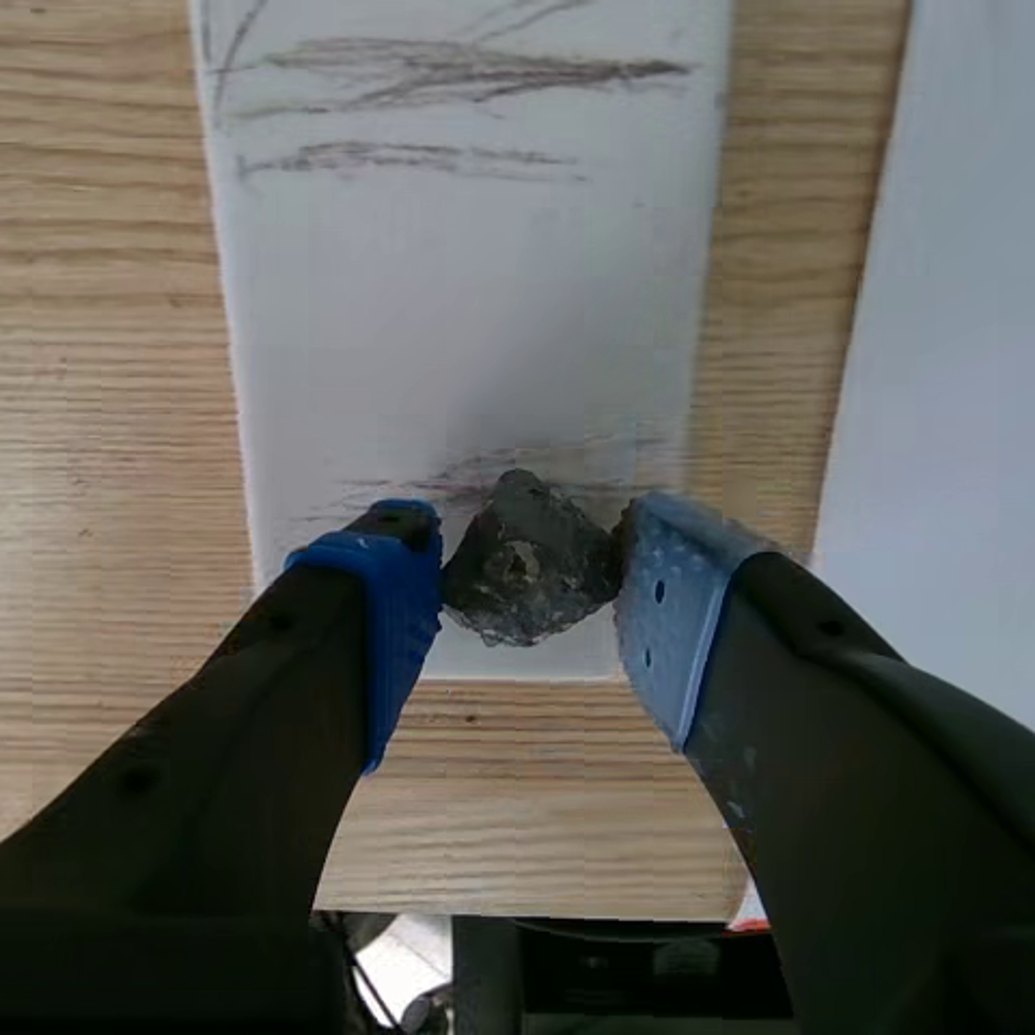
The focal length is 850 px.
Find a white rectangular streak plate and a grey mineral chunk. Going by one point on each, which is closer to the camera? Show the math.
White rectangular streak plate: at (468, 188), depth ≈ 10.0 cm
Grey mineral chunk: at (535, 566), depth ≈ 12.4 cm
Comparison: 10.0 < 12.4
Answer: white rectangular streak plate
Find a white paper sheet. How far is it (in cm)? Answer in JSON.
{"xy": [980, 486], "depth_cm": 12.6}
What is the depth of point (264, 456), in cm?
11.8
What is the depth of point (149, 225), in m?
0.12
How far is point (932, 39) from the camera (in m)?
0.10
